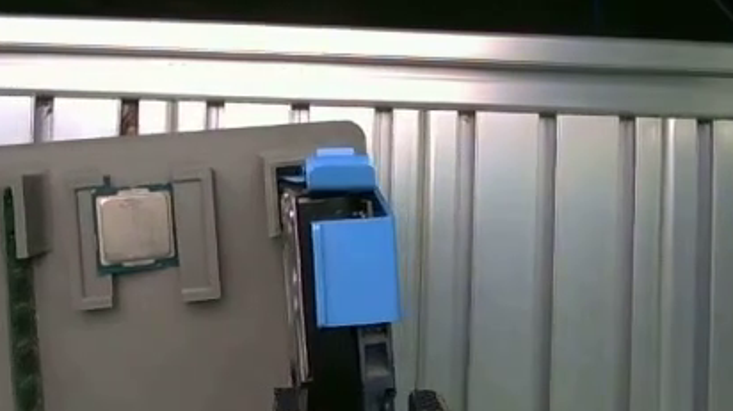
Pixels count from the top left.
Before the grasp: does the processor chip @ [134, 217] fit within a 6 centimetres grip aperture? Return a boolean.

True

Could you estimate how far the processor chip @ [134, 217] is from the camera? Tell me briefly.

Somewhere near 31.2 centimetres.

